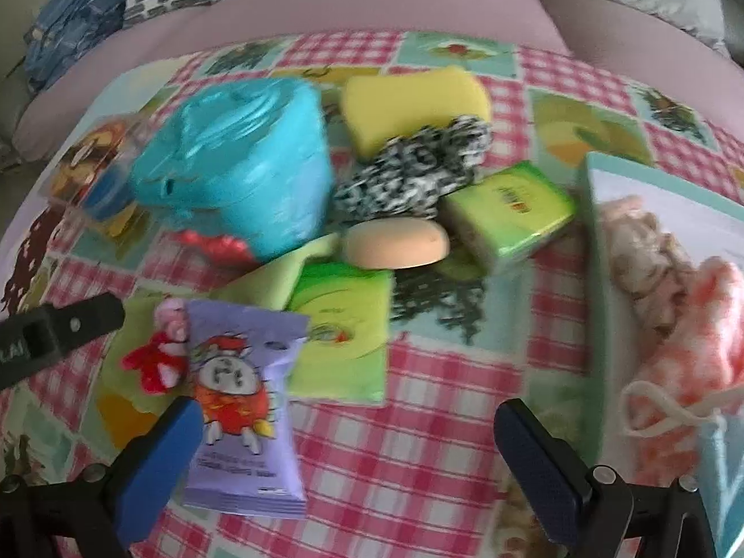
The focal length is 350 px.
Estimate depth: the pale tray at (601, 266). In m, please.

Estimated at 0.132 m.

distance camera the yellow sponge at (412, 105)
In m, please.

Depth: 0.193 m.

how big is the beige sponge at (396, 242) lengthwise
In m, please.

That's around 0.052 m.

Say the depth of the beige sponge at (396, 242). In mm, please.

It's 146 mm away.

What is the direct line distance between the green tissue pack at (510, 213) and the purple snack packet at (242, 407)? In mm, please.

Looks like 153 mm.

